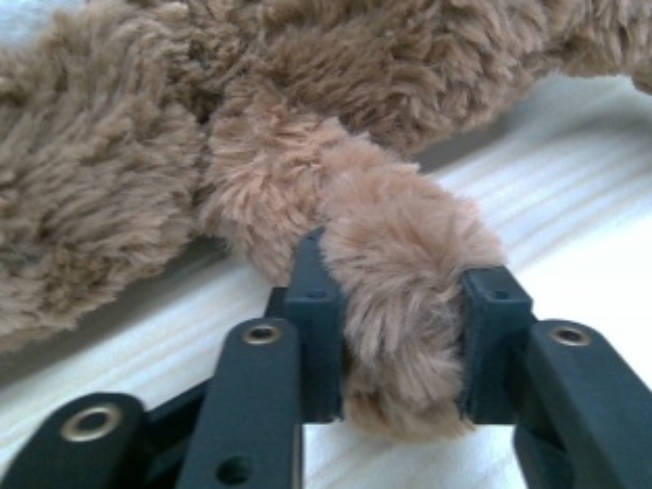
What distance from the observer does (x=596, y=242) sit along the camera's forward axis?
0.479 feet

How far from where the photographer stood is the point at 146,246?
0.108 meters

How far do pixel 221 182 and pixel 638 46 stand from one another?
0.426 ft

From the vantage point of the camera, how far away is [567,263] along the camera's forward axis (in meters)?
0.143

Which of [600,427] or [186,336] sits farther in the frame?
[186,336]

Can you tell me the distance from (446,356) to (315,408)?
0.082ft

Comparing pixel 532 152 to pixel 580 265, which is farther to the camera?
pixel 532 152

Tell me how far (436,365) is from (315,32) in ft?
0.293

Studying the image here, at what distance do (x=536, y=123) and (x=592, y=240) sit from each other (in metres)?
0.058

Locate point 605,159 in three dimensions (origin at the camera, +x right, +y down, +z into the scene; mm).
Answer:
(107, -33, 166)

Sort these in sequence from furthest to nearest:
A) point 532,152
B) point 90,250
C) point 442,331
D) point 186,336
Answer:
point 532,152 → point 186,336 → point 90,250 → point 442,331

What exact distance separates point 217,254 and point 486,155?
0.350 feet

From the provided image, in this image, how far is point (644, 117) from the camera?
0.581ft

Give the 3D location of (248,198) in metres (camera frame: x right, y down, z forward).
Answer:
(-0.018, -0.011, 0.110)

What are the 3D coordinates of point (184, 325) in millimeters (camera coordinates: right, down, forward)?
(-40, 23, 129)

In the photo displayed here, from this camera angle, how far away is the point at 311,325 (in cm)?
7.7

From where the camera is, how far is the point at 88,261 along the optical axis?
3.97 inches

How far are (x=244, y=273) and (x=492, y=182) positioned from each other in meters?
0.095

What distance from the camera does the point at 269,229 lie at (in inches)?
4.19

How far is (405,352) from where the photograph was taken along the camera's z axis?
80 millimetres

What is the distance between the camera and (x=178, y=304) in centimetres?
13.5

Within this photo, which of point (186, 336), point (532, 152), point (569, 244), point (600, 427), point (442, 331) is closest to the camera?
point (600, 427)

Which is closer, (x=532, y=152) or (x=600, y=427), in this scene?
(x=600, y=427)
